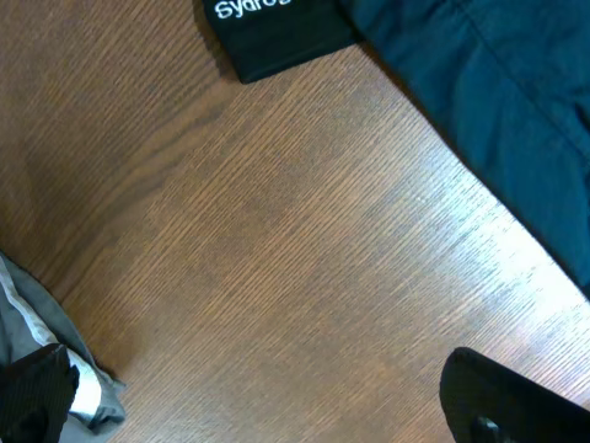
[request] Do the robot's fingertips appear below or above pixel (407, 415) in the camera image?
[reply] In the camera image, the robot's fingertips are above pixel (407, 415).
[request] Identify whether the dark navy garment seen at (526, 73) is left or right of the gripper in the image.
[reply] Going by the photo, right.
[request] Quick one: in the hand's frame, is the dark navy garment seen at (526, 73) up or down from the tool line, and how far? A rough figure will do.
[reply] It's 5cm up in the gripper's frame.
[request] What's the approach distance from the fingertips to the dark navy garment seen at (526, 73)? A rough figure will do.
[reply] Around 16cm to go.
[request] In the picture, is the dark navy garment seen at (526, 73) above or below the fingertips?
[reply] In the picture, the dark navy garment seen at (526, 73) is above the fingertips.
